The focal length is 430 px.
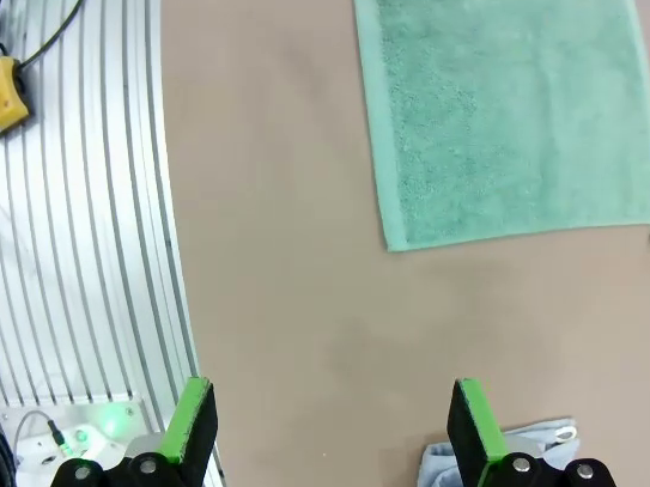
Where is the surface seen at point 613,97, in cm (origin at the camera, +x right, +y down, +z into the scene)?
(29.7, -15.6, 36.1)

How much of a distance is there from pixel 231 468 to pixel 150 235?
0.881ft

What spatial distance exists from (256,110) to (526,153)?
0.778 feet

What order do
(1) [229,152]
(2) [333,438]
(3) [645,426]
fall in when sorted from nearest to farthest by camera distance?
(1) [229,152], (2) [333,438], (3) [645,426]

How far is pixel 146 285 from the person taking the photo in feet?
1.546

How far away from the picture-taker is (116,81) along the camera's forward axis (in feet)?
1.465

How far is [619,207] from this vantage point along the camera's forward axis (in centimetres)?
37.1

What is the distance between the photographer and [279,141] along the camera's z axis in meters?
0.337

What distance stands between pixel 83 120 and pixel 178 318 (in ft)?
0.871

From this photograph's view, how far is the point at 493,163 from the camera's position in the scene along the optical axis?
1.161ft

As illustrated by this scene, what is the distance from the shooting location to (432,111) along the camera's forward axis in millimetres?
345

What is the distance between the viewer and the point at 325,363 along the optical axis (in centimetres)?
35.5

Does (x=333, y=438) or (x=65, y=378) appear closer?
(x=333, y=438)

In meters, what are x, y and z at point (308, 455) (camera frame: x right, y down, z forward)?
(-0.016, 0.192, 0.361)

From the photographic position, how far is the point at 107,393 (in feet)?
1.561

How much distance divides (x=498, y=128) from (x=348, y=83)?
13.7 centimetres

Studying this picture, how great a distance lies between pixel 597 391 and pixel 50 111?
2.350 feet

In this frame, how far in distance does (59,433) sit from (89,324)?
0.144m

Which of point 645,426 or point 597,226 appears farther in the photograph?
point 645,426

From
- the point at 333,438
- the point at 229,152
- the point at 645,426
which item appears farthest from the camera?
the point at 645,426

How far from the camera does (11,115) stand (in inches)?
15.64

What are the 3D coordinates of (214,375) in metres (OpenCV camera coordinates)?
(-0.094, 0.110, 0.346)
